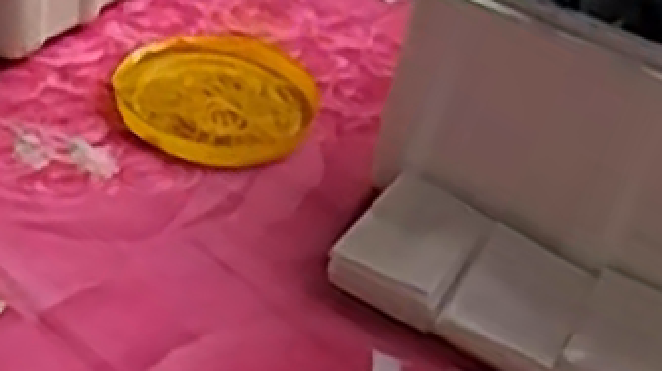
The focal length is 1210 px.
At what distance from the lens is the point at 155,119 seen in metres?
0.770

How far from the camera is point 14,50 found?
0.791 metres

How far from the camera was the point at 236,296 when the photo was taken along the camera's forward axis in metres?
0.655

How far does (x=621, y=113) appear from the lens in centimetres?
63.7

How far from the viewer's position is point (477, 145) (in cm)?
68.0

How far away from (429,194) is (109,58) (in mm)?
261

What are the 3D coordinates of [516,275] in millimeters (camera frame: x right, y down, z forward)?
(100, 49, 661)

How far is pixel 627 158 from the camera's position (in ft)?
2.112

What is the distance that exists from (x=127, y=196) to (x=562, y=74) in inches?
10.16

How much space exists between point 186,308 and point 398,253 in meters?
0.120

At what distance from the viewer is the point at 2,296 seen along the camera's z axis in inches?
24.73

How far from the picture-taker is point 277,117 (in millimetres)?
795

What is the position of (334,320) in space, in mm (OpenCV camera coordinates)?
(2, 73, 653)

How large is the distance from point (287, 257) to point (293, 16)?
27.1cm

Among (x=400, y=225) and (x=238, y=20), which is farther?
(x=238, y=20)

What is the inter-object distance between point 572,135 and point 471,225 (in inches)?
2.97

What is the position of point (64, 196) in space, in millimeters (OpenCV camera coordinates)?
(-156, 6, 701)

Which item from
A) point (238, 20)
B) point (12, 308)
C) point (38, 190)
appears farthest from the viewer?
point (238, 20)

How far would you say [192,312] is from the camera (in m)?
0.637

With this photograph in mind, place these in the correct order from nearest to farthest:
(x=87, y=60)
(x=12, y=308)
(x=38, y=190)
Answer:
(x=12, y=308) → (x=38, y=190) → (x=87, y=60)

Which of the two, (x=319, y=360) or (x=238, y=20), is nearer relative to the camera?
(x=319, y=360)

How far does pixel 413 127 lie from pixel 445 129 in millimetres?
19
